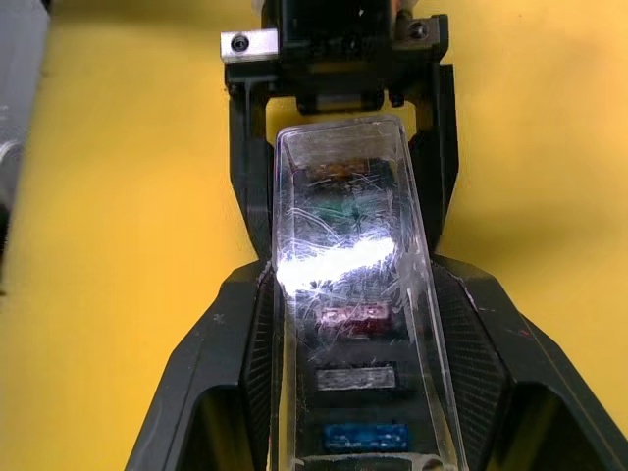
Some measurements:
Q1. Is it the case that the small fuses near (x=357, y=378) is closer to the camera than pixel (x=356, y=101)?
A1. Yes

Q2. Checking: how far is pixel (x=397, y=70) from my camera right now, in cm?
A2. 12.6 cm

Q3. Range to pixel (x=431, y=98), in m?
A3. 0.126 m

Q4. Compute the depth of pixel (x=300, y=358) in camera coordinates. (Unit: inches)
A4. 3.3 in

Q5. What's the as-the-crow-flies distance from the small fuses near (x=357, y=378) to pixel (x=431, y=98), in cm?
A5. 9.2 cm

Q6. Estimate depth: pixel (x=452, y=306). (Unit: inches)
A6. 3.1 in

